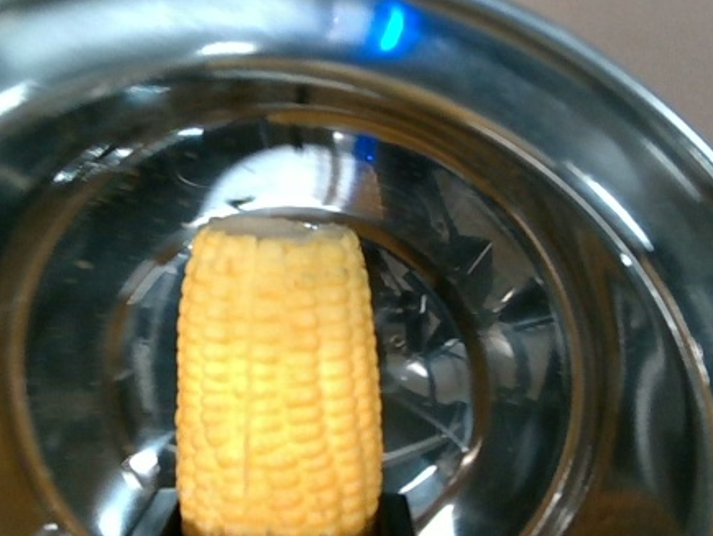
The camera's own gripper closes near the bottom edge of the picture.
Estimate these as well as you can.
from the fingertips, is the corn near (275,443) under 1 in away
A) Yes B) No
B
